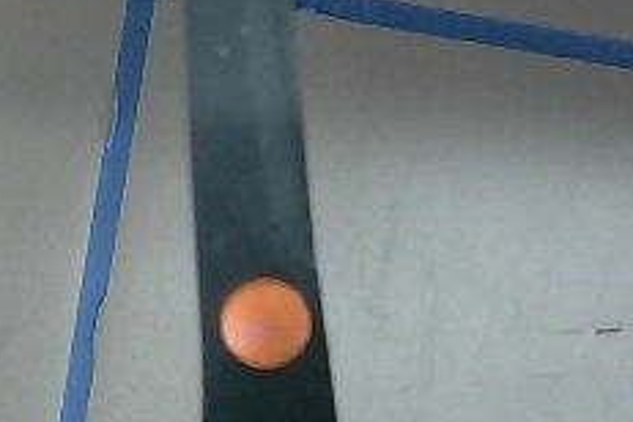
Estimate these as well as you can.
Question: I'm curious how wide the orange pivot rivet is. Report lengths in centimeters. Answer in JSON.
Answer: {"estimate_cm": 1.0}

